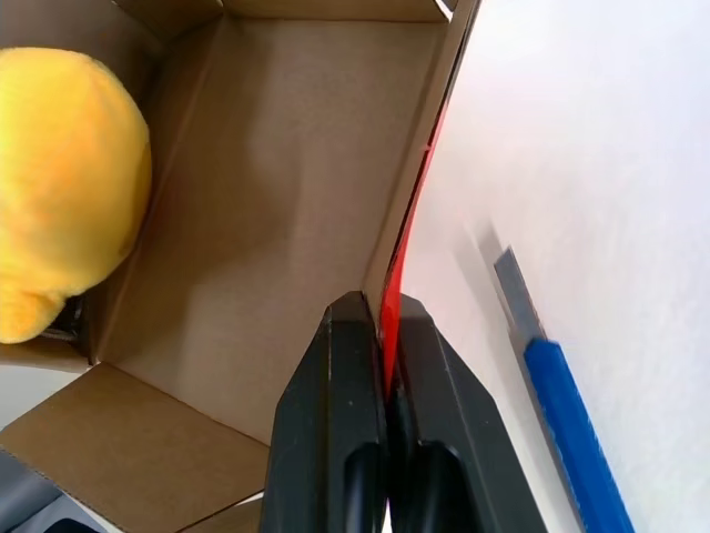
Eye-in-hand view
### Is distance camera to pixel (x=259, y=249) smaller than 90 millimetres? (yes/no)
No.

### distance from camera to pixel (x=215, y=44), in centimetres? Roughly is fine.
18

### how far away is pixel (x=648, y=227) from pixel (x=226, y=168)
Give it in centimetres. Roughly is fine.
17

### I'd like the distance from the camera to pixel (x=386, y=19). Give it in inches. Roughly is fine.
6

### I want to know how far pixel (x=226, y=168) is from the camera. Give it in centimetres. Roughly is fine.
17

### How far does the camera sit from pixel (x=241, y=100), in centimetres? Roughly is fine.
17

